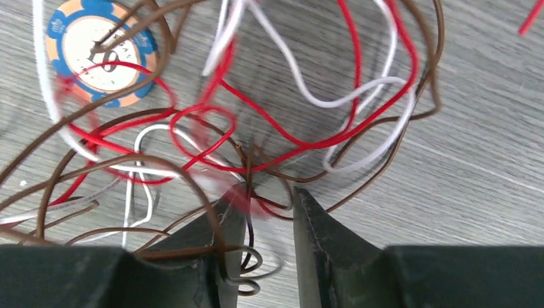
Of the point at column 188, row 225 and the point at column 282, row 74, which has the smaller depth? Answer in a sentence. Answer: It looks like the point at column 188, row 225 is nearer.
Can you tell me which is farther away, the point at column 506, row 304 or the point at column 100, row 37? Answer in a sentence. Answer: I think the point at column 100, row 37.
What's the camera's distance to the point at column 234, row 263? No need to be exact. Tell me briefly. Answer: Depth: 0.11 m.
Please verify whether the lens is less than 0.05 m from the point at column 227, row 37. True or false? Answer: False
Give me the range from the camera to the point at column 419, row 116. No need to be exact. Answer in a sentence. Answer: I'd estimate 0.13 m.
